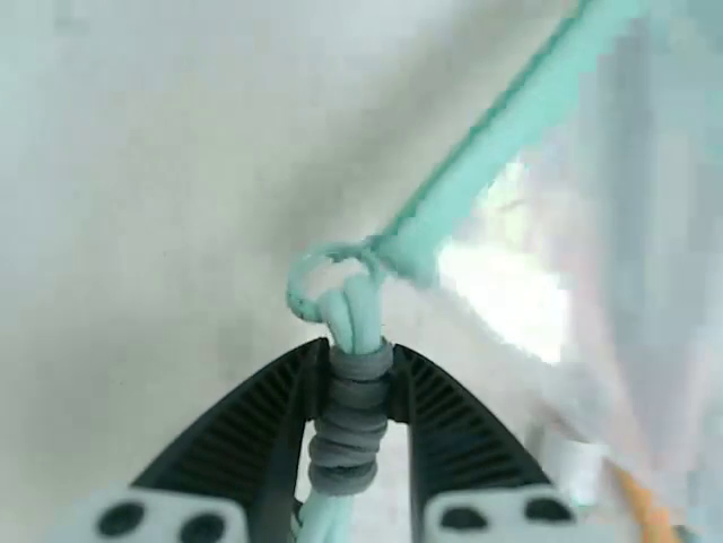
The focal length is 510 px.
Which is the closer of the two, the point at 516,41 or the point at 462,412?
the point at 462,412

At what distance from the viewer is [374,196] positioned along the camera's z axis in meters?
0.175

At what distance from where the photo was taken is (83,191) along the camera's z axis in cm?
17.5

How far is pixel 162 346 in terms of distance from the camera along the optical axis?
0.602 ft

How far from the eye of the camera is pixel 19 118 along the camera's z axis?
17.1 cm

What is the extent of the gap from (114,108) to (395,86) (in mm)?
93

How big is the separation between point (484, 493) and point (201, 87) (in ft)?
0.491

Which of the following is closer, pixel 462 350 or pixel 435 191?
pixel 435 191

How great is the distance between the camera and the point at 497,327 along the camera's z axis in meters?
0.183

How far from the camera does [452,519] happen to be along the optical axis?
2.85 inches

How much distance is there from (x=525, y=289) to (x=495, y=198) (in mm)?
34

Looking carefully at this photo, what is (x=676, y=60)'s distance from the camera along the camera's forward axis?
167 mm

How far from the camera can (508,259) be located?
17.9 cm

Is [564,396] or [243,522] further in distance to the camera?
[564,396]

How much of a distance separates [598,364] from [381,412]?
3.91 inches

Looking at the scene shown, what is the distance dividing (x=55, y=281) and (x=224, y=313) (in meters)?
0.060

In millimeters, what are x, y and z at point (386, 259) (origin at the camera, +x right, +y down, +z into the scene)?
(3, -3, 119)

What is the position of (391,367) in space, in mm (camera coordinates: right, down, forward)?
(5, 23, 125)

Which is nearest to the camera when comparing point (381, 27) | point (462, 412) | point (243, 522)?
point (243, 522)

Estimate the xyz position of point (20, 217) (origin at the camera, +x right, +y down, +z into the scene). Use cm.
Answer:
(-12.2, -1.9, 17.7)

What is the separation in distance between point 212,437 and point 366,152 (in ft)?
0.360

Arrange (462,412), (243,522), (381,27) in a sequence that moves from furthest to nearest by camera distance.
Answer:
(381,27) → (462,412) → (243,522)

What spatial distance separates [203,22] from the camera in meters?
0.164
